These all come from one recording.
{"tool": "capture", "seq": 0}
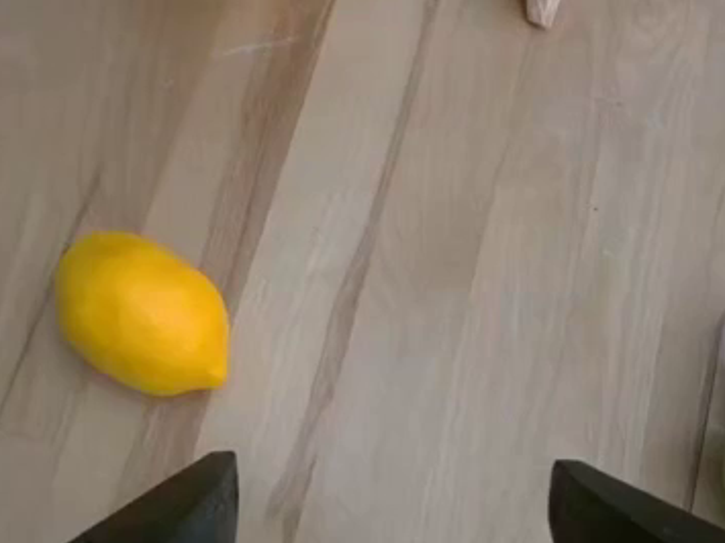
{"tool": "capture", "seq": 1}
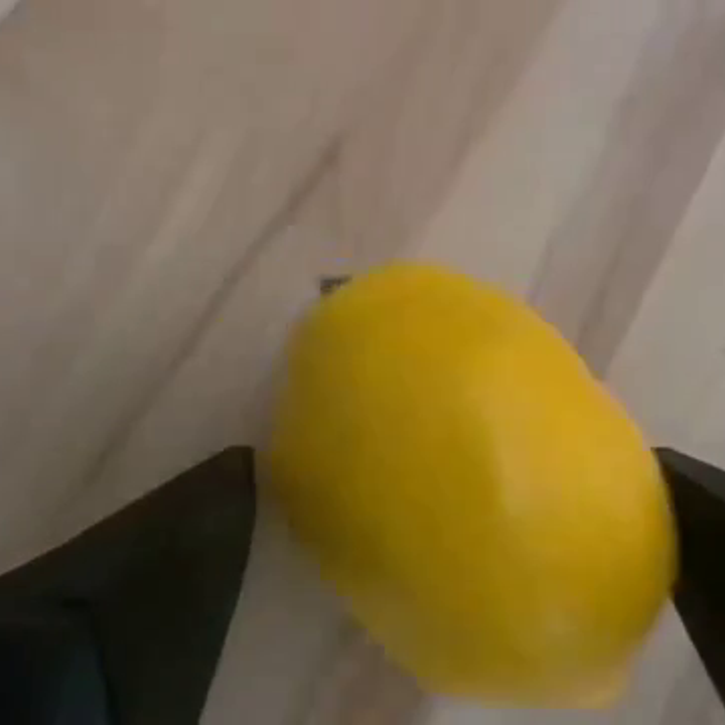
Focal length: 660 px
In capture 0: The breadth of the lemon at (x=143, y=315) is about six centimetres.
